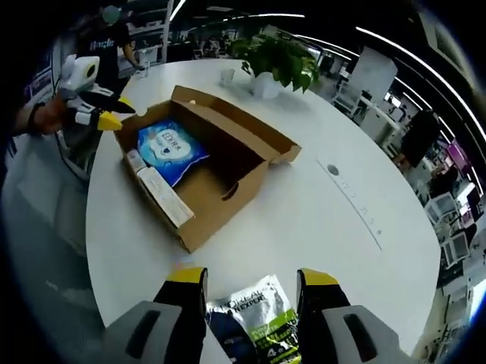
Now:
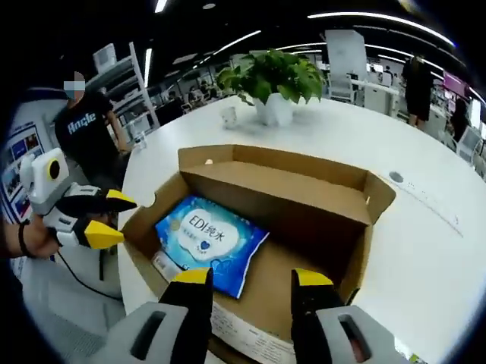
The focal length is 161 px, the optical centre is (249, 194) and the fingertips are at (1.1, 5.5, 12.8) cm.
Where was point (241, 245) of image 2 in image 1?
[189, 156]
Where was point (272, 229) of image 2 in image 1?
[213, 154]
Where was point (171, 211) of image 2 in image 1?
[152, 125]
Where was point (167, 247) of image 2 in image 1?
[140, 147]
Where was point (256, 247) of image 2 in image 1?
[196, 160]
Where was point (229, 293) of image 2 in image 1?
[169, 181]
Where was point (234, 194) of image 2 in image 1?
[198, 127]
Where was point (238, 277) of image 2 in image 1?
[178, 174]
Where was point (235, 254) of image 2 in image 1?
[182, 160]
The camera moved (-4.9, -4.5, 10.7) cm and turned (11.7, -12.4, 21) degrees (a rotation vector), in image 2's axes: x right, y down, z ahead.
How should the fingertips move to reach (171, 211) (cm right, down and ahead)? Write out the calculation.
Match in image 1: (152, 125)
Lens distortion: too large to triangulate
Depth ~ 26.0 cm
Right of the camera ~ -13.9 cm
Down from the camera ~ 3.1 cm
From the fingertips = (right, down, depth) - fingertips = (-13.9, 3.1, 26.0) - (1.1, 5.5, 12.8) = (-15.0, -2.4, 13.2) cm
Would closing now pinch that exact spot? no
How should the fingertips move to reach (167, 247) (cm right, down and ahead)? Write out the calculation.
Match in image 1: (140, 147)
Lens distortion: too large to triangulate
Depth ~ 22.9 cm
Right of the camera ~ -13.5 cm
Down from the camera ~ 8.7 cm
From the fingertips = (right, down, depth) - fingertips = (-13.5, 8.7, 22.9) - (1.1, 5.5, 12.8) = (-14.6, 3.2, 10.1) cm
Would closing now pinch that exact spot? no
